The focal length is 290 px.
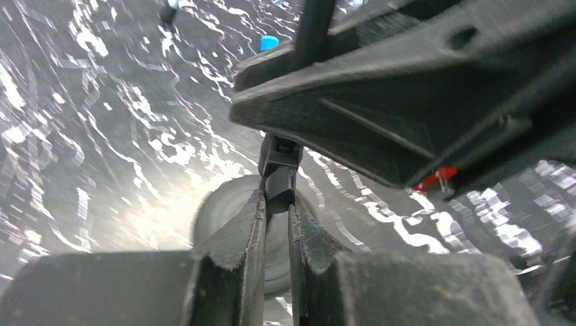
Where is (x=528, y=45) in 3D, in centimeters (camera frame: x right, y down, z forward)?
(6.3, -3.1, 7.4)

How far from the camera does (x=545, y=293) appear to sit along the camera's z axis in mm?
287

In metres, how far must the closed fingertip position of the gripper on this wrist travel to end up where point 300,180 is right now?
0.161

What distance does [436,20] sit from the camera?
0.083 m

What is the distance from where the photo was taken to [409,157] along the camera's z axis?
116mm

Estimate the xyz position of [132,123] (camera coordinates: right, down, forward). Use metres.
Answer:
(-0.159, -0.045, 0.308)

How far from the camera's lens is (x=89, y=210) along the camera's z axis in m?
0.249

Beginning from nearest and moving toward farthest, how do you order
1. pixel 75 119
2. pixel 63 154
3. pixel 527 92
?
1. pixel 527 92
2. pixel 63 154
3. pixel 75 119

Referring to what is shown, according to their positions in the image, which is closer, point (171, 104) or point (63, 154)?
point (63, 154)

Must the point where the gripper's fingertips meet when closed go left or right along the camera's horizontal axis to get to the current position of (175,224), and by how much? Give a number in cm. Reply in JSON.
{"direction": "left", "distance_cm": 9.2}

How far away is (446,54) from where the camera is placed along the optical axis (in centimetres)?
7.9

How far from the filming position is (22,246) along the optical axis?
0.224 m

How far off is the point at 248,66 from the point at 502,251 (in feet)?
1.115

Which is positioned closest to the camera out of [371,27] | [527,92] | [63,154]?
[527,92]

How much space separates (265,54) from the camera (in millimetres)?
117

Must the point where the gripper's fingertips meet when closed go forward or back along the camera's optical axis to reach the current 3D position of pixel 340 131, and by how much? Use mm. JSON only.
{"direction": "back", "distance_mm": 32}

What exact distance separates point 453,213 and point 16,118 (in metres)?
0.464

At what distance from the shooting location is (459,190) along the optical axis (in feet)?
0.372

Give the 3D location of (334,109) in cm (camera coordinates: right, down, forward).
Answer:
(1.9, -2.1, 10.8)

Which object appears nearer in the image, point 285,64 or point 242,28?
point 285,64

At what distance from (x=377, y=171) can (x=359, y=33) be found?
0.178ft

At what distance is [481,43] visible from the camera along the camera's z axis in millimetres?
73

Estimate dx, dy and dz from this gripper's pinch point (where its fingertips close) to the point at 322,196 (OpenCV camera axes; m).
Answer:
(0.044, 0.014, 0.155)

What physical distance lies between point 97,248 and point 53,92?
0.621 ft

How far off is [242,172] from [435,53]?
24.0 cm

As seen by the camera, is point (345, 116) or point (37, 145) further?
point (37, 145)

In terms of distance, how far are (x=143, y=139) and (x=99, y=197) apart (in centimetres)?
7.2
